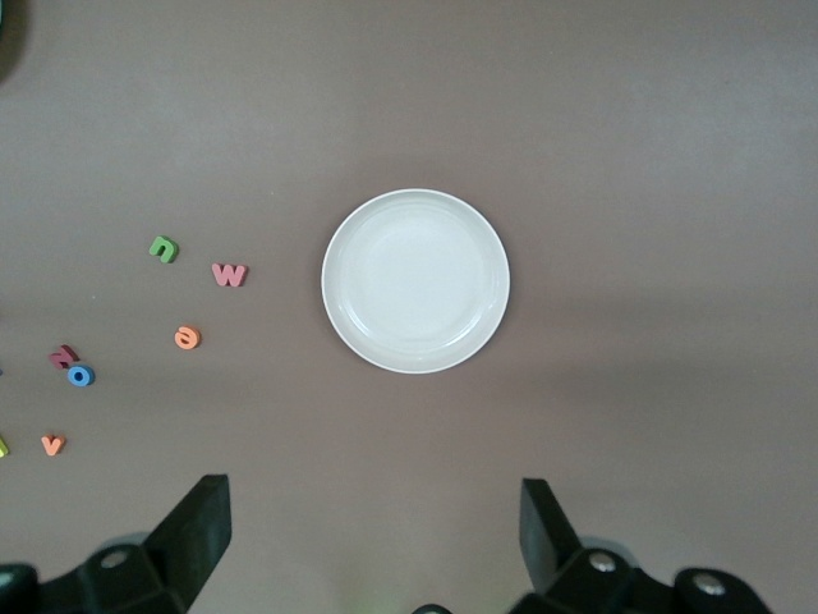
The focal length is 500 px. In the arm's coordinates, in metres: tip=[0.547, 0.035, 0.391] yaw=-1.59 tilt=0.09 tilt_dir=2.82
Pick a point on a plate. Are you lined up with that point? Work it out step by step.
Plate: pixel (416, 265)
Spot straight below the gripper: (408, 291)
Offset right in the image ≈ 0.008 m
Offset up in the image ≈ 0.028 m
Image right, in the arm's axes = (cos(yaw), sin(yaw)) = (cos(-1.59), sin(-1.59)) = (-0.019, -1.000)
Image up, in the arm's axes = (-sin(yaw), cos(yaw)) = (1.000, -0.019)
Move = offset right × image right + offset up × image up = 0.008 × (-0.019, -1.000) + 0.028 × (1.000, -0.019) = (0.028, -0.009) m
Goal = tip + move = (0.547, 0.035) + (0.028, -0.009) = (0.575, 0.026) m
Length of the move = √(0.028² + (-0.009)²) = 0.029 m
Lined up (within 0.02 m)? 0.029 ≥ 0.02, so no
